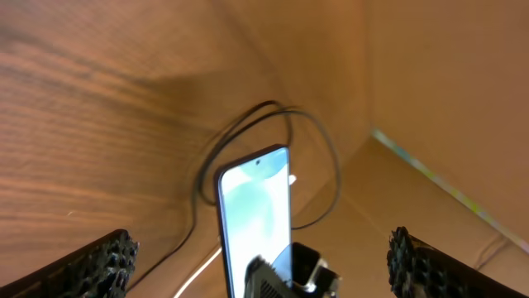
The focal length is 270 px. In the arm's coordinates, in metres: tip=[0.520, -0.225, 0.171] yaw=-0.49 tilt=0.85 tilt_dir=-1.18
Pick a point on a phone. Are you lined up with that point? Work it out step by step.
Phone: pixel (252, 178)
Spot straight below the gripper: (84, 33)
Error right in the image ≈ 0.040 m
Error up in the image ≈ -0.079 m
Image right, in the arm's axes = (cos(yaw), sin(yaw)) = (cos(-0.49), sin(-0.49)) = (0.882, -0.471)
Image up, in the arm's axes = (-sin(yaw), cos(yaw)) = (0.471, 0.882)
Move = error right × image right + error up × image up = 0.040 × (0.882, -0.471) + (-0.079) × (0.471, 0.882) = (-0.002, -0.089) m
Goal = tip + move = (0.520, -0.225) + (-0.002, -0.089) = (0.518, -0.314) m
Length of the move = √((-0.002)² + (-0.089)²) = 0.089 m
Lined up (within 0.02 m)? 0.089 ≥ 0.02, so no
